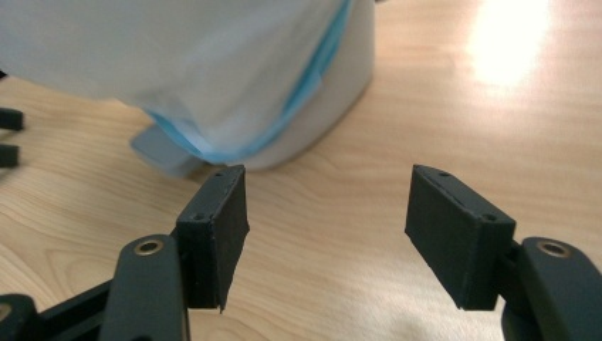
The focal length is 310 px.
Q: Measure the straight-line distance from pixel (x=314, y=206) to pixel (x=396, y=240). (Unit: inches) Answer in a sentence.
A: The distance of pixel (x=314, y=206) from pixel (x=396, y=240) is about 2.1 inches.
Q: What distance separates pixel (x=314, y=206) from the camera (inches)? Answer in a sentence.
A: Pixel (x=314, y=206) is at a depth of 7.6 inches.
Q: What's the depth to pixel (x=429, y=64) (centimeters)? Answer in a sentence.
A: In camera coordinates, pixel (x=429, y=64) has a depth of 26.5 centimeters.
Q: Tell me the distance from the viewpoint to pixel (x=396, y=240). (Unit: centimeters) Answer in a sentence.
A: Pixel (x=396, y=240) sits 16.5 centimeters from the camera.
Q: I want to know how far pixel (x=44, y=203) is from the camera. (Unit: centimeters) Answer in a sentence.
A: The z-distance from the camera to pixel (x=44, y=203) is 25.4 centimeters.
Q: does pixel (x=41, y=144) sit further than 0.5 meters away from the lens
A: nope
